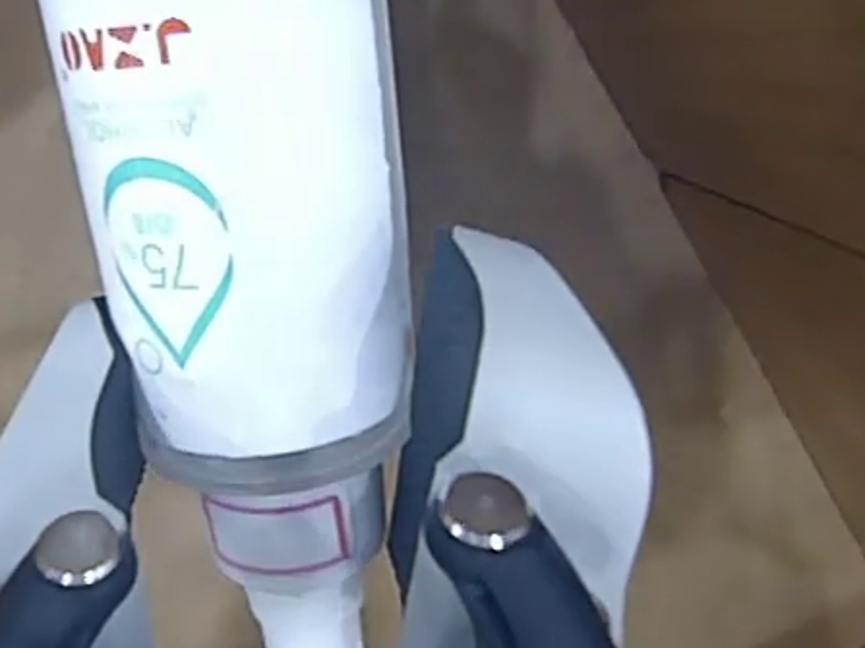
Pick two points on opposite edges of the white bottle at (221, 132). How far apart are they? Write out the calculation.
Real size: about 3.5 cm
Opposite edges: (75, 152), (393, 109)
Size in the image = sqrt((393 - 75)^2 + (152 - 109)^2) = 321 px
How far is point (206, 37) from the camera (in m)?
0.089
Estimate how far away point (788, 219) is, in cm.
14.6
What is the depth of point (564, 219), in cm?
22.7
